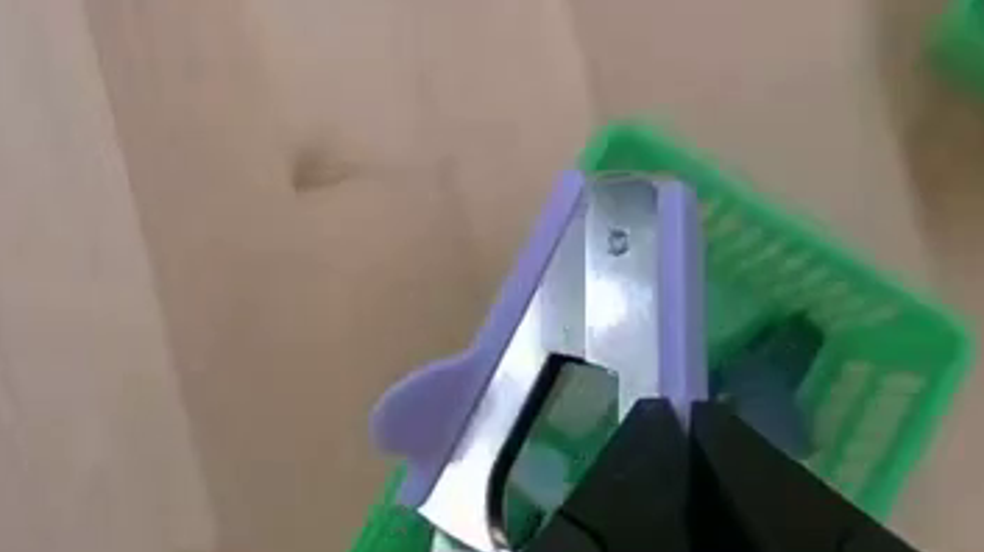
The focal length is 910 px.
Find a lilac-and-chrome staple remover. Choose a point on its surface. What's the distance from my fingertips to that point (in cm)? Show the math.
Where the fingertips would meet: pixel (691, 446), depth: about 10.9 cm
Lilac-and-chrome staple remover: pixel (597, 296), depth: about 12.1 cm
Ahead = object depth - fingertip depth = 12.1 - 10.9 = 1.2 cm
Right of the fingertips: about -1.1 cm
Down from the fingertips: about -1.8 cm
Total distance = sqrt(ahead^2 + right^2 + down^2) = sqrt(1.2^2 + (-1.1)^2 + (-1.8)^2) = 2.4 cm
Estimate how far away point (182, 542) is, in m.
0.267
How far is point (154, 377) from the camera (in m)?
0.266
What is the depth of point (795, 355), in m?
0.261
